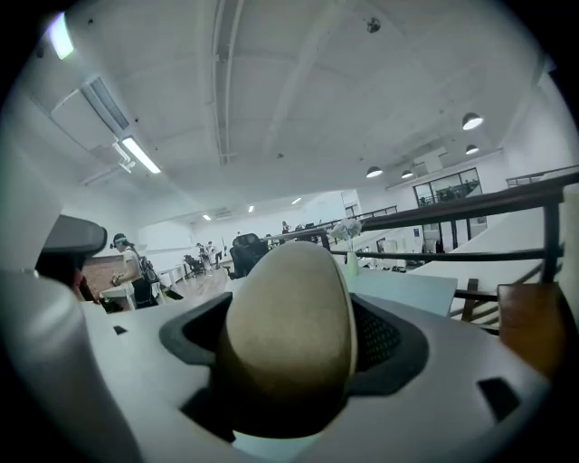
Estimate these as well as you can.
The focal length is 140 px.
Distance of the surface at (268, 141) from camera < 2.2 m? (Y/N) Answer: N
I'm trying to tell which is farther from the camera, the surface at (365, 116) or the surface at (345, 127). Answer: surface at (345, 127)
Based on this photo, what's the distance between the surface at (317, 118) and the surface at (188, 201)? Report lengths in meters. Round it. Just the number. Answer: 4.1
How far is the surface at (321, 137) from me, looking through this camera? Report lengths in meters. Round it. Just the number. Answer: 3.5
